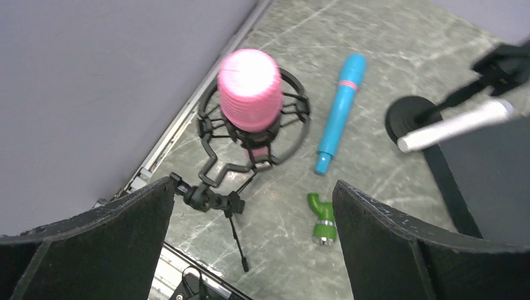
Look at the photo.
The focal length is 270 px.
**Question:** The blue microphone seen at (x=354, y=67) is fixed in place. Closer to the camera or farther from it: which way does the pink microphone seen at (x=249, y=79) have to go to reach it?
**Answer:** farther

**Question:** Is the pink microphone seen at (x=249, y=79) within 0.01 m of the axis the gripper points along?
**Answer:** nope

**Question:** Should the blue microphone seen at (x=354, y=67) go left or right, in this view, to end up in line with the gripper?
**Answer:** left

